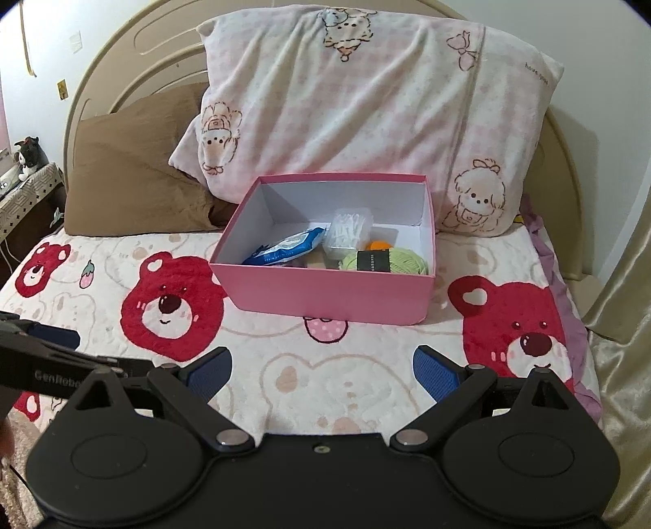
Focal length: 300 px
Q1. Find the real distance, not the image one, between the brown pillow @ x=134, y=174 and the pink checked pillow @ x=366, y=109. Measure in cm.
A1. ~51.9 centimetres

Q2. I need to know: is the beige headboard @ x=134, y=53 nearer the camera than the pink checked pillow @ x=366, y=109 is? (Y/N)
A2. N

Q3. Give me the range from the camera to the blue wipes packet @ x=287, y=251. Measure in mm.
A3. ~442 millimetres

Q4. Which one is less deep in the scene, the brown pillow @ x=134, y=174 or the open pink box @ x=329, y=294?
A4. the open pink box

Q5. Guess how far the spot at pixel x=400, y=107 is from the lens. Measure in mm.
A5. ~413 millimetres

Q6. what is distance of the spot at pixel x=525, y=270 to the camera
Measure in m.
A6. ~0.415 metres

